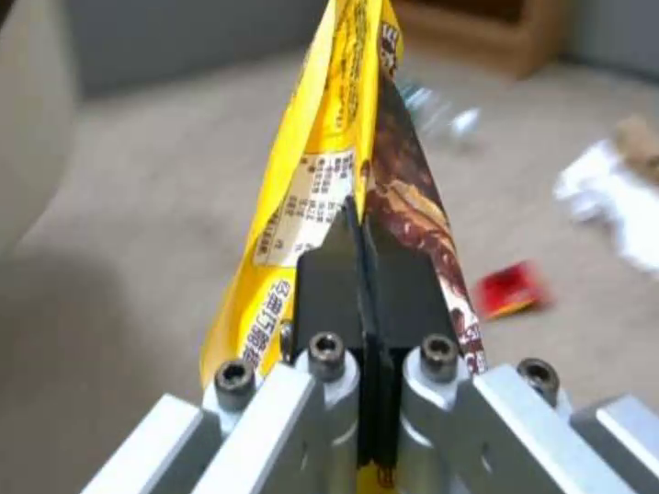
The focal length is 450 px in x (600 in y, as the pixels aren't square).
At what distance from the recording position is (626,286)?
36.3cm

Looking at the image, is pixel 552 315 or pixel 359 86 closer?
pixel 359 86

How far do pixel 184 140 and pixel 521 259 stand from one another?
0.42 meters

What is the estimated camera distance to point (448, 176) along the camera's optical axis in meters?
0.49

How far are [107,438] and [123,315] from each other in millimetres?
89

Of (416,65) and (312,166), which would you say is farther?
(416,65)

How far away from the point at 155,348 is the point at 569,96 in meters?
0.77

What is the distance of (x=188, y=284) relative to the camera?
38.2 centimetres

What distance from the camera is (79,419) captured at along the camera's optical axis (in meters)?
0.28

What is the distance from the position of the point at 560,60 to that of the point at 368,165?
3.566 ft

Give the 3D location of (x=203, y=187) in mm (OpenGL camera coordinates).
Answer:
(-140, 50, -498)

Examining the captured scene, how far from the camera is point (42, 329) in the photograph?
0.33 m

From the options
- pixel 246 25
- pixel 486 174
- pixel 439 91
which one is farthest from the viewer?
pixel 246 25

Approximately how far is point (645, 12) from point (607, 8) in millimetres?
81

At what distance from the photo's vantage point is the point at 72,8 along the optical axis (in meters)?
0.66

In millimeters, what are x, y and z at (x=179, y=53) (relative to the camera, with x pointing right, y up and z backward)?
(-271, 262, -810)

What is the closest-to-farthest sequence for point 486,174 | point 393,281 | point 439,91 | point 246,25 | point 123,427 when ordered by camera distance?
point 393,281, point 123,427, point 486,174, point 439,91, point 246,25

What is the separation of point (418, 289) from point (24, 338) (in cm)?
32.5

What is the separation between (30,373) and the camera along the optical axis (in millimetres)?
302

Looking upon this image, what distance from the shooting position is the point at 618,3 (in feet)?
3.66

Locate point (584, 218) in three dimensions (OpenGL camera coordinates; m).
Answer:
(0.252, 0.021, -0.447)

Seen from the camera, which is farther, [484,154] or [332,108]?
[484,154]

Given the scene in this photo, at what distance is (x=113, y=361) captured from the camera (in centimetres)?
31.6
